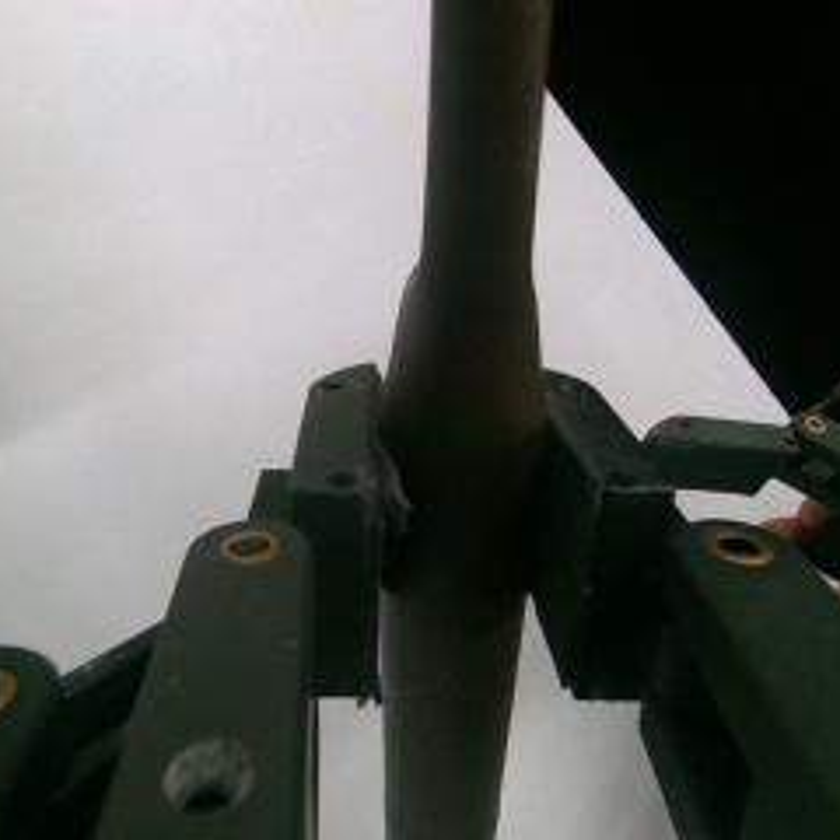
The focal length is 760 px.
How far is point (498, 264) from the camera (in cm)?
8.0
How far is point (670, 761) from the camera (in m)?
0.074
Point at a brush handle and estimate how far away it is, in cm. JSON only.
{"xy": [467, 351], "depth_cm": 8.3}
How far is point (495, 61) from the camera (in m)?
0.073
